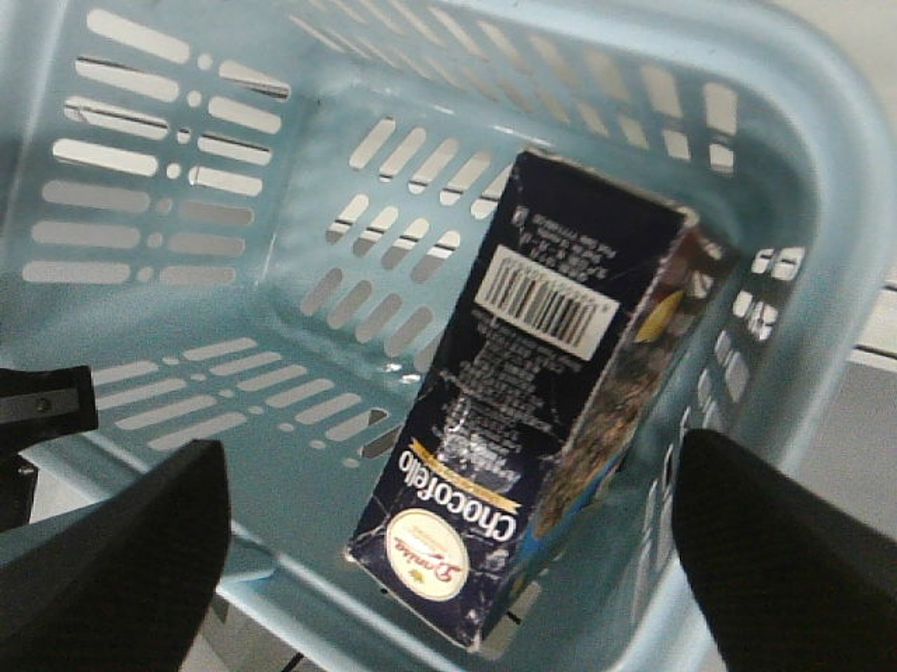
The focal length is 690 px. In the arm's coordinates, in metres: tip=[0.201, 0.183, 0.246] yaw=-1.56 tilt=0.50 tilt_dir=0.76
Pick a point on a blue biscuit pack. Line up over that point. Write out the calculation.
Blue biscuit pack: at (593, 273)
Spot straight below the gripper: (508, 443)
Offset right in the image ≈ 0.019 m
Offset up in the image ≈ 0.039 m
Image right, in the arm's axes = (cos(yaw), sin(yaw)) = (cos(-1.56), sin(-1.56)) = (0.011, -1.000)
Image up, in the arm's axes = (-sin(yaw), cos(yaw)) = (1.000, 0.011)
Move = offset right · image right + offset up · image up = 0.019 · (0.011, -1.000) + 0.039 · (1.000, 0.011) = (0.039, -0.019) m
Goal = tip + move = (0.201, 0.183) + (0.039, -0.019) = (0.240, 0.164) m
Length of the move = √(0.039² + (-0.019)²) = 0.043 m
Lined up already (within 0.02 m)? 0.043 ≥ 0.02, so no
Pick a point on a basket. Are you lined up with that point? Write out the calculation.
Basket: at (250, 189)
Spot straight below the gripper: (508, 443)
Offset right in the image ≈ -0.170 m
Offset up in the image ≈ 0.089 m
Image right, in the arm's axes = (cos(yaw), sin(yaw)) = (cos(-1.56), sin(-1.56)) = (0.011, -1.000)
Image up, in the arm's axes = (-sin(yaw), cos(yaw)) = (1.000, 0.011)
Move = offset right · image right + offset up · image up = -0.170 · (0.011, -1.000) + 0.089 · (1.000, 0.011) = (0.087, 0.171) m
Goal = tip + move = (0.201, 0.183) + (0.087, 0.171) = (0.288, 0.354) m
Length of the move = √(0.087² + 0.171²) = 0.192 m
Lined up (within 0.02 m)? 0.192 ≥ 0.02, so no
